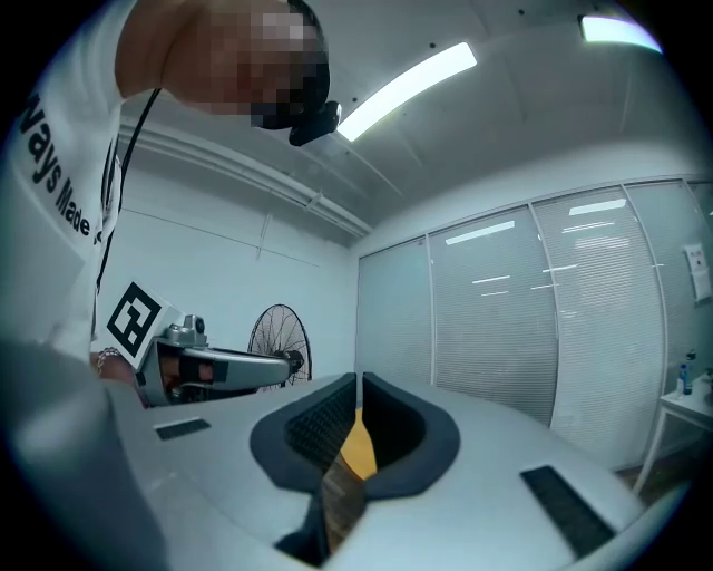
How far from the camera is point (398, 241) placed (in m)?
2.135

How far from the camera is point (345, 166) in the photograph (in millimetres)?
2316

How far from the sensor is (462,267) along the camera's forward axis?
1516mm

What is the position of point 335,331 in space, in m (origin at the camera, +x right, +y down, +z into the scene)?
(-0.331, 0.609, 2.292)

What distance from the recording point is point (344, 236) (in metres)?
2.837

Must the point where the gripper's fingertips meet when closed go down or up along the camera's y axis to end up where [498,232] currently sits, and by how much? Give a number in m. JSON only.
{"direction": "up", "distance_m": 0.584}

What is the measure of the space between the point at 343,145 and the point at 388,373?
2.546 meters

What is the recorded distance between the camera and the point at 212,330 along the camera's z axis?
4.333 ft

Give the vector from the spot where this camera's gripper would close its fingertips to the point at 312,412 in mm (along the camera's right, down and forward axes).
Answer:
(-15, 6, -39)

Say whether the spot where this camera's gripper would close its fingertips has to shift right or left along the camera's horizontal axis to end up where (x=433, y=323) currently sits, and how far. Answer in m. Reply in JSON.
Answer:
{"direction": "right", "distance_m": 0.754}

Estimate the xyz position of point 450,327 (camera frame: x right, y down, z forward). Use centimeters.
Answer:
(87.2, 37.7, 148.5)

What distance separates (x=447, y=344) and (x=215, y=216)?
2.810 metres

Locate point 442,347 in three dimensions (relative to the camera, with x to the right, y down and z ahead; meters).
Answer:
(0.807, 0.577, 1.494)

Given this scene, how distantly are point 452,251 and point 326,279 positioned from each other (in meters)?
1.662

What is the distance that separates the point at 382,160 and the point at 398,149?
0.918ft

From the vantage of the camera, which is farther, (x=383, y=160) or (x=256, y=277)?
(x=383, y=160)

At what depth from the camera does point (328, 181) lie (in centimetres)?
245.0

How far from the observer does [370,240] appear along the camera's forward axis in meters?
2.527

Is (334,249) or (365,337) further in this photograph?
(334,249)

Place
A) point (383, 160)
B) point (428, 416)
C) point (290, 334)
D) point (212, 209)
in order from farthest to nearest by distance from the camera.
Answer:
point (383, 160) > point (212, 209) > point (290, 334) > point (428, 416)

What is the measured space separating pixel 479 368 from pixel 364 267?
1906 mm

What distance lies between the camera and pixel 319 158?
2060 millimetres

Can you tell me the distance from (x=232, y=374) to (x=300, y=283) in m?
2.099

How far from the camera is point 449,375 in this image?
1375mm

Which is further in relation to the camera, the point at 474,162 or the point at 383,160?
the point at 383,160

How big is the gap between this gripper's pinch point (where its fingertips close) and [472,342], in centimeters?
163.3

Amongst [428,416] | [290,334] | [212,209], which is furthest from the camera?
[212,209]
